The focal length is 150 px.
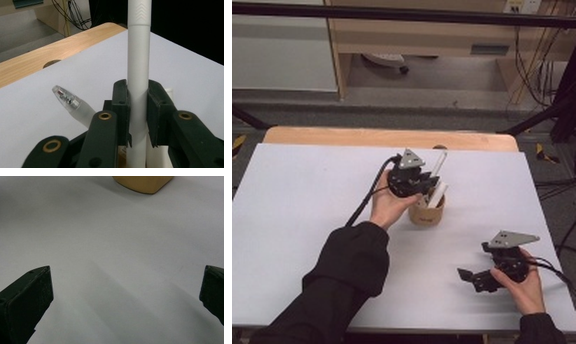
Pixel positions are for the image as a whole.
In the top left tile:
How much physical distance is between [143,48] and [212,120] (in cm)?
20.3

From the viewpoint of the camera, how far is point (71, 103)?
84mm

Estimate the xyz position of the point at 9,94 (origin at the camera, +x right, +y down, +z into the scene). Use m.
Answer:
(-0.155, 0.015, 0.238)

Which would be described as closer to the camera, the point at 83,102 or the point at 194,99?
the point at 83,102

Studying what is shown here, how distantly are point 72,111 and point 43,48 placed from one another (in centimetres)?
32.6

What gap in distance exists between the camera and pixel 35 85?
25.3 centimetres

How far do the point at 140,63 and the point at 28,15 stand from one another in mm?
2160

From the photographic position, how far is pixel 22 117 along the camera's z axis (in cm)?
21.1

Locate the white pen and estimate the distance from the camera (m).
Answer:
(138,70), 0.089 m

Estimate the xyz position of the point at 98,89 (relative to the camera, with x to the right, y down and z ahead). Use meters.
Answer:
(-0.022, 0.009, 0.255)

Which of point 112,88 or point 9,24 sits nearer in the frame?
point 112,88

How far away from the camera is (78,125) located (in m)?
0.206

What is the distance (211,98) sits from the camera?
0.824 ft

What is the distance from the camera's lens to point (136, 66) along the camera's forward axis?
0.292ft

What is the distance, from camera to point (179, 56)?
0.339 m

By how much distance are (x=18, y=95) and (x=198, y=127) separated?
0.820 feet

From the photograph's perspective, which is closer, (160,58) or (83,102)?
(83,102)

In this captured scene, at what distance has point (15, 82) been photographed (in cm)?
25.5
